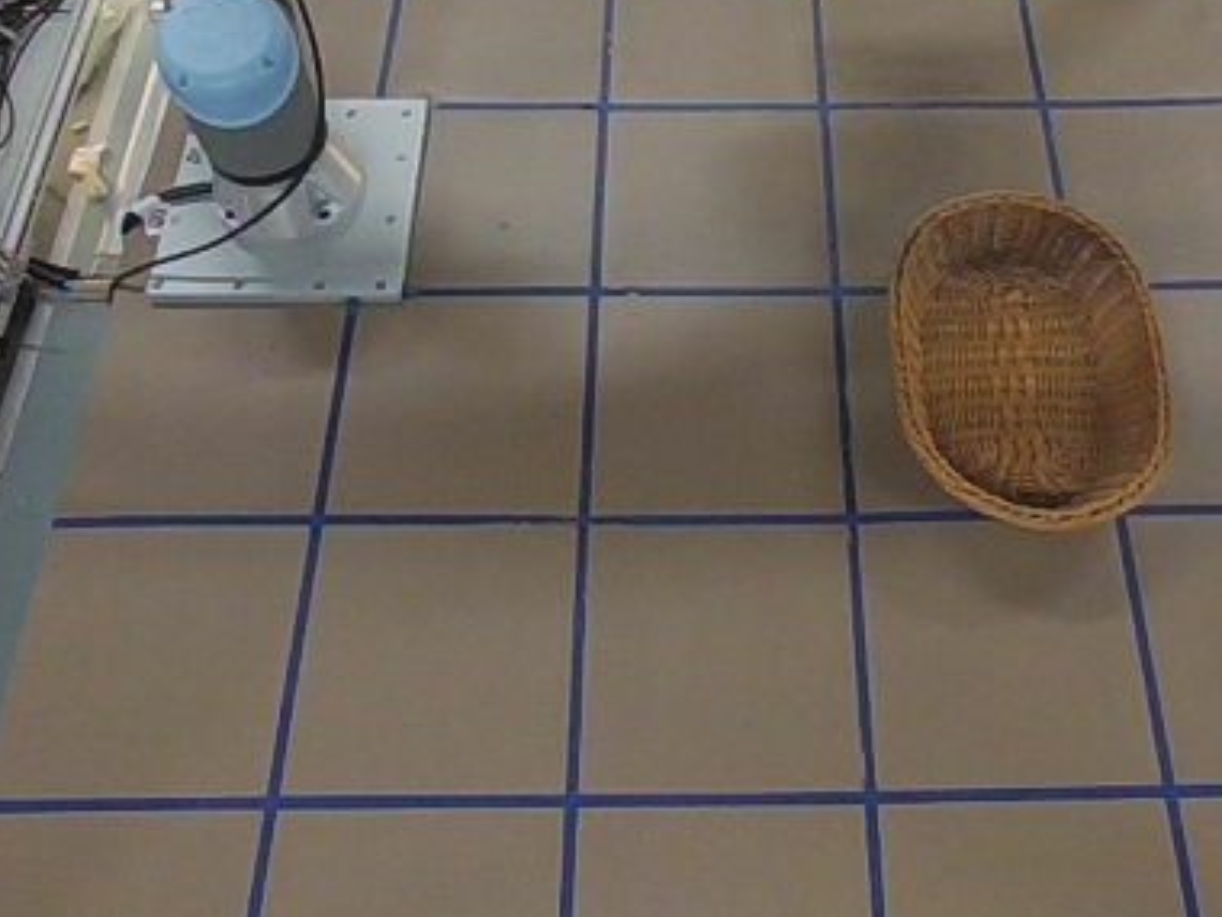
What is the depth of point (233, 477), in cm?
108.6
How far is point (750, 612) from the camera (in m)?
1.02
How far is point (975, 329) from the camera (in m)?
1.14
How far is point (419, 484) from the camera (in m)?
1.08
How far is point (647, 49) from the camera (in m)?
1.34
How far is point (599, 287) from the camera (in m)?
1.19
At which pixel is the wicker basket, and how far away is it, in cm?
(1049, 410), 109.6 cm
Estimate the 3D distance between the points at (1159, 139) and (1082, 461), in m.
0.41
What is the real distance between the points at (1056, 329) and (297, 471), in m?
0.72
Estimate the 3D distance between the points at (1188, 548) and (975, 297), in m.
0.30
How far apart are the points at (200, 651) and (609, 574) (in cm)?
35.0
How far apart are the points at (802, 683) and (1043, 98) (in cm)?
70.0
